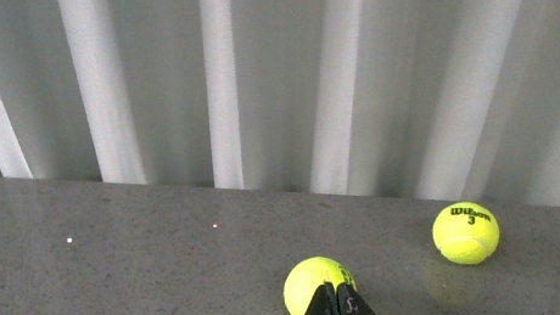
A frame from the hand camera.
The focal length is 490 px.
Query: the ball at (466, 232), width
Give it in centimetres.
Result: 6.9
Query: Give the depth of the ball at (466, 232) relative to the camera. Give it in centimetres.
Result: 51.3
